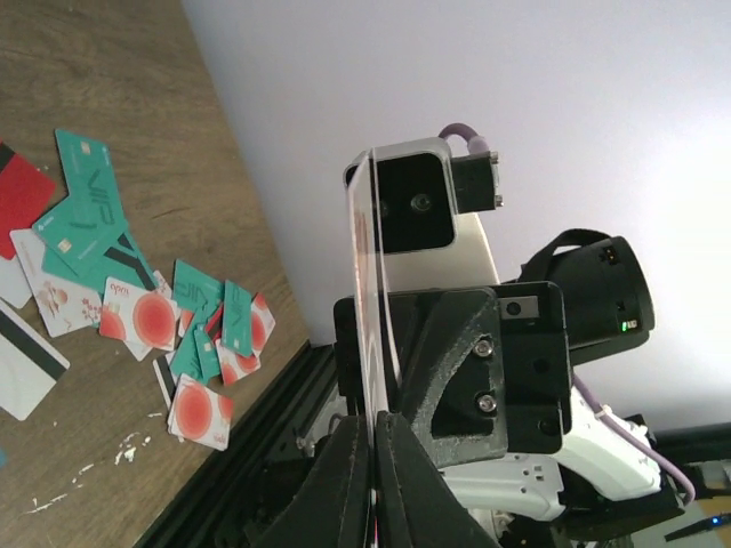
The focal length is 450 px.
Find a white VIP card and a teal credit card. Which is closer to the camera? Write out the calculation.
White VIP card: pixel (201, 416), depth ≈ 46.7 cm
Teal credit card: pixel (237, 299), depth ≈ 57.2 cm
Depths: 46.7 < 57.2
Closer: white VIP card
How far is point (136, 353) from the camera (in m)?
0.412
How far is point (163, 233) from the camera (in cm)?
48.6
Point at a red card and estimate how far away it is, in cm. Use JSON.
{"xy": [26, 188], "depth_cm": 35.3}
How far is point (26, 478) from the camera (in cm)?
30.2
